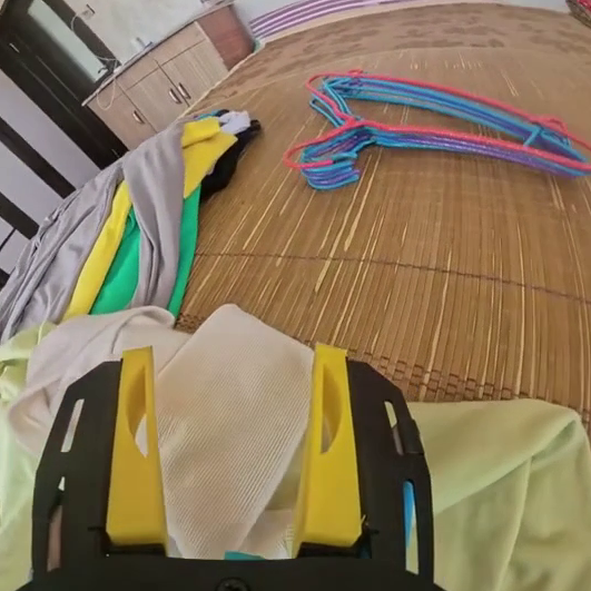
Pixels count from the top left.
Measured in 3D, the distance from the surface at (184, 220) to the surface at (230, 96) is 84 cm.
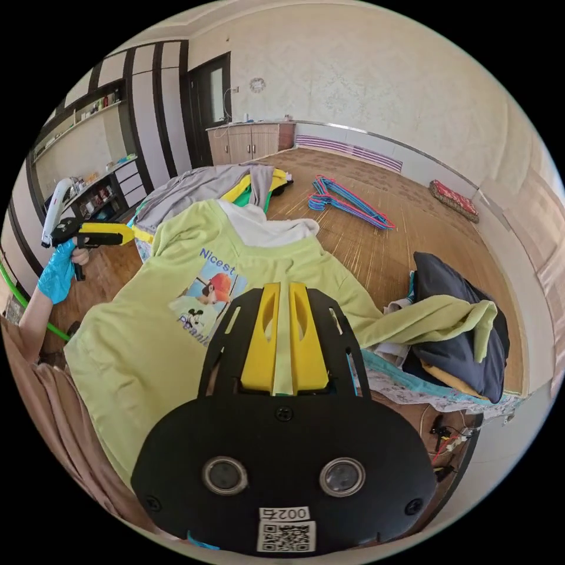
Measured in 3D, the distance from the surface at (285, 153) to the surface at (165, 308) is 193 cm.
